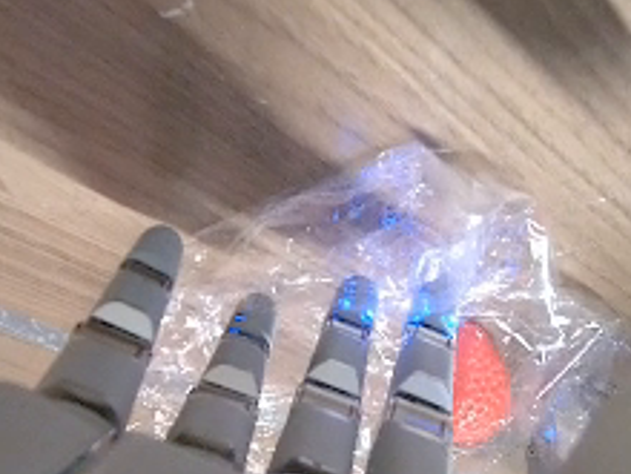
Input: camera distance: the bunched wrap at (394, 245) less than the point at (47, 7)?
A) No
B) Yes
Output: A) No
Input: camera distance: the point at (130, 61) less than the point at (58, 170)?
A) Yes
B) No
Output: A) Yes
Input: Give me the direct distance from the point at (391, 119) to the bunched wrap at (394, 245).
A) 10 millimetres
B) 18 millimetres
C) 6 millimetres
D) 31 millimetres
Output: D) 31 millimetres
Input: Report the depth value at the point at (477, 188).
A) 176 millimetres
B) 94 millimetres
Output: A) 176 millimetres
